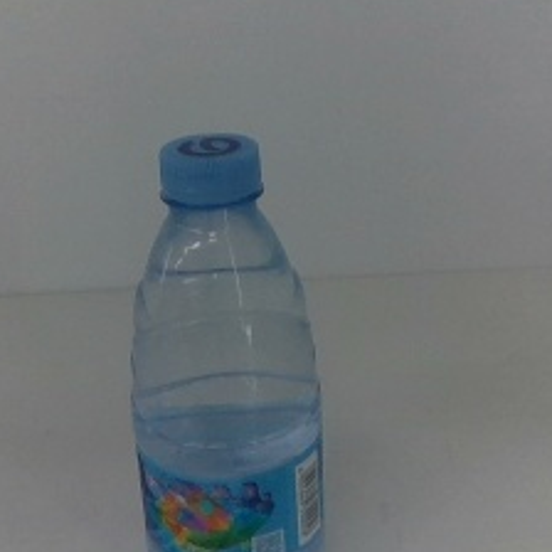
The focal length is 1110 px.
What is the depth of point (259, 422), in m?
0.366
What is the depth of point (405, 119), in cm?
62.7
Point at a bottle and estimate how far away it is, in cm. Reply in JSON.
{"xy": [227, 400], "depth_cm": 36.2}
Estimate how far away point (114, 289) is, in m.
0.670
